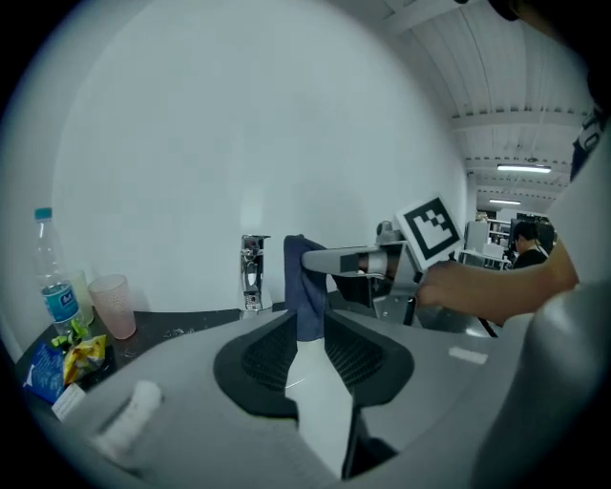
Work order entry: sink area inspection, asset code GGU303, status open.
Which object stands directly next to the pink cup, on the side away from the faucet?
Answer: A plastic bottle.
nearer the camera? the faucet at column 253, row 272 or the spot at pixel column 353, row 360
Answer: The spot at pixel column 353, row 360.
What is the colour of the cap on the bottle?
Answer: The cap on the bottle is blue.
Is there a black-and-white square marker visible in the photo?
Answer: Yes, a black-and-white square marker is visible.
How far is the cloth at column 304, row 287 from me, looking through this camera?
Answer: Approx. 18.2 cm.
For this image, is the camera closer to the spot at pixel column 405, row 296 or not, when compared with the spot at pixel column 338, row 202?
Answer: Yes.
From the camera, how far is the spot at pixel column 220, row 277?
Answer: Approx. 28.4 cm.
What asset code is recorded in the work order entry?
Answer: The recorded asset code is GGU303.
